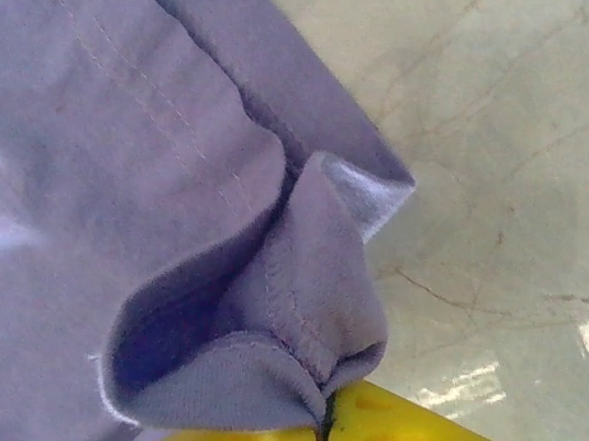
<question>Let me check the distance from the spot at (x=117, y=251) to the spot at (x=172, y=80). Answer in inches. Just the number.</question>
<answer>1.9</answer>
<question>Say the depth of the spot at (x=500, y=182). Answer in inches. Just the number.</question>
<answer>4.1</answer>
<question>From this vantage point, how far off is the spot at (x=436, y=190)? Answer in inches. Just the number.</question>
<answer>4.3</answer>
<question>What's the depth of the spot at (x=418, y=264) in this frame? Answer in inches. Just the number.</question>
<answer>4.5</answer>
<question>Give the 3D distance separating the spot at (x=418, y=264) and the spot at (x=439, y=212). Answer in inches. Just the number.</question>
<answer>0.5</answer>
<question>What distance separates the spot at (x=439, y=212) from the camera? Answer in inches. Just the number.</question>
<answer>4.3</answer>
<question>Figure out whether the spot at (x=329, y=107) or the spot at (x=117, y=251) is nearer the camera.</question>
<answer>spot at (x=329, y=107)</answer>
